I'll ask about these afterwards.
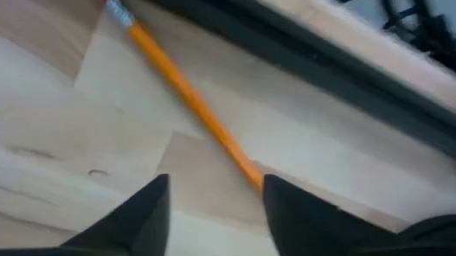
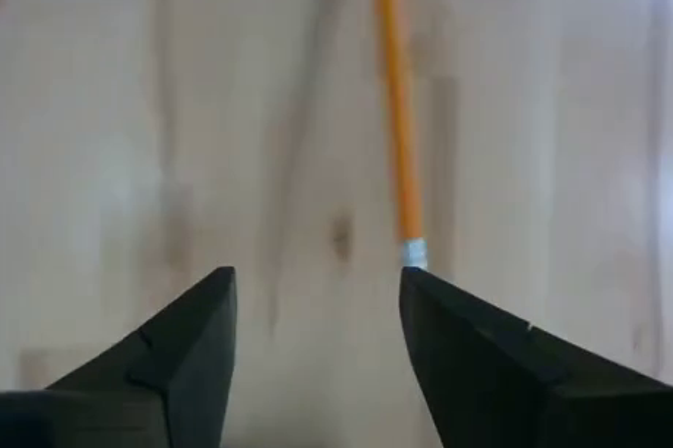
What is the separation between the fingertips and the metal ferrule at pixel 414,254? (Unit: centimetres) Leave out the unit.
10.0
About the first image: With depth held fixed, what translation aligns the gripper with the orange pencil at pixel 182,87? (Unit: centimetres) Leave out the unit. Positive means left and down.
(1.8, -2.9)
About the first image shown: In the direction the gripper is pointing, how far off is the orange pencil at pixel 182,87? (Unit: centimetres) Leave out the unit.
5.0
